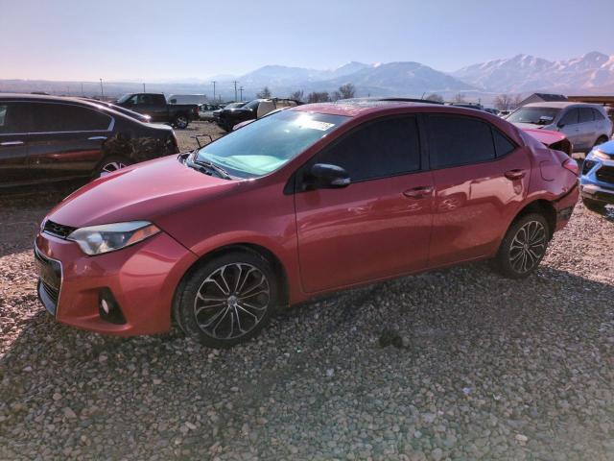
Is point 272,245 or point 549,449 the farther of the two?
point 272,245

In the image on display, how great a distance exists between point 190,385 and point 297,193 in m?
1.38

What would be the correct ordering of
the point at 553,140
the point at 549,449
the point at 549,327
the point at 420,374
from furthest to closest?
1. the point at 553,140
2. the point at 549,327
3. the point at 420,374
4. the point at 549,449

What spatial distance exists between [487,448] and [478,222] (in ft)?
6.42

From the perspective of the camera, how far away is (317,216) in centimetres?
301

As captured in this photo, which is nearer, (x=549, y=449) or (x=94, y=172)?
(x=549, y=449)

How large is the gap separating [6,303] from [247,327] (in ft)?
6.38

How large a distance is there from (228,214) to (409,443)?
5.40 ft

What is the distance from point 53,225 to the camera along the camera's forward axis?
2.94m

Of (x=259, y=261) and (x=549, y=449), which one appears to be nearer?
(x=549, y=449)

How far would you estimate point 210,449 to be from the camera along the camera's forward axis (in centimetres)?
225

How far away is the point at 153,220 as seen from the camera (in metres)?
2.65

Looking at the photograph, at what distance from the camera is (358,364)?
2979mm

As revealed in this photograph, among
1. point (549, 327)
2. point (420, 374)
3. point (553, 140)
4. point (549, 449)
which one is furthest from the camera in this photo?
point (553, 140)

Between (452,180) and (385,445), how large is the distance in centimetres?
210

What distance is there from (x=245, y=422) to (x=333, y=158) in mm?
1788

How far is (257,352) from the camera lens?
3.06 m

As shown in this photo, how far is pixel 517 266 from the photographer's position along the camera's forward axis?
13.9 ft

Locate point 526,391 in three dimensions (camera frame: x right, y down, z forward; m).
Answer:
(1.36, 1.00, 2.77)

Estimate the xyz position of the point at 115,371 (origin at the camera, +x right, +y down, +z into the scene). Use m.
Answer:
(-1.20, 0.88, 2.79)

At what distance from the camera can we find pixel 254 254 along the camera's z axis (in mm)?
2939

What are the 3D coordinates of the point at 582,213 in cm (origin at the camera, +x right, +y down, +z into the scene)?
(445, -27, 718)

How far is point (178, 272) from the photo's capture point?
2688 millimetres
